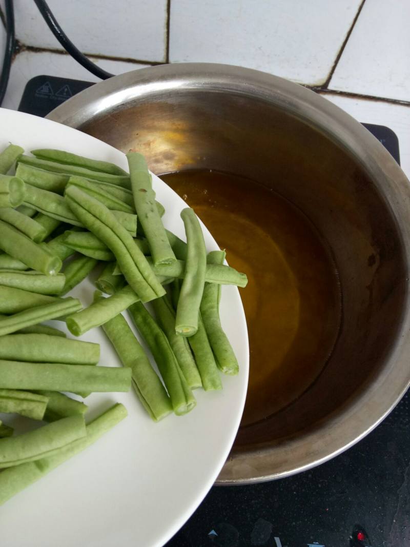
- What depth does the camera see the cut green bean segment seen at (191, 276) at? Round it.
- 27 centimeters.
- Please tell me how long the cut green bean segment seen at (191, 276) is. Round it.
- 5 centimeters.
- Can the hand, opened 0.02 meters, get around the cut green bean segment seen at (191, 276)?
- Yes.
